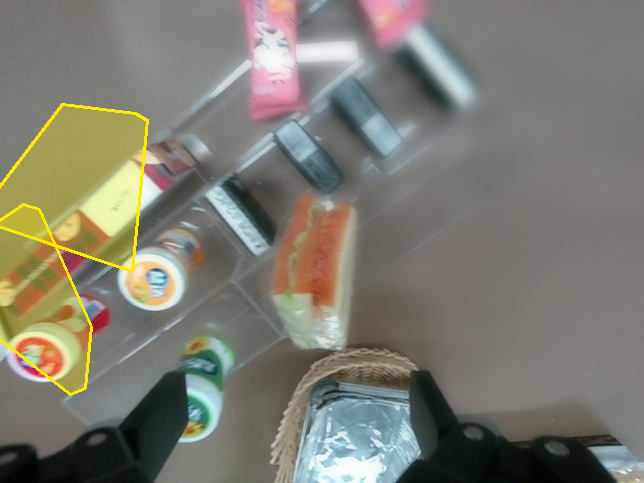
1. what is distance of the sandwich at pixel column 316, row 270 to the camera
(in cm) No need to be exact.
27
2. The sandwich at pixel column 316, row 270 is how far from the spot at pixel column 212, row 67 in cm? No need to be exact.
31
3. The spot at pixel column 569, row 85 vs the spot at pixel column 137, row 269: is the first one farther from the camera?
Yep.
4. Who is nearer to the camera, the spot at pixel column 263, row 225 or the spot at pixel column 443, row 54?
spot at pixel column 443, row 54
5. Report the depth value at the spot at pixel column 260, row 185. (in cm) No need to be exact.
48
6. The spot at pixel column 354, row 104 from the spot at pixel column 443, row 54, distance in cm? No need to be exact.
8
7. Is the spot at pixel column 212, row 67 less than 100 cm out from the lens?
Yep.
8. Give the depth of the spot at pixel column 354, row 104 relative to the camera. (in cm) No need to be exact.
33
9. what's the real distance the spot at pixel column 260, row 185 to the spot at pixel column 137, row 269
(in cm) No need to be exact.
20
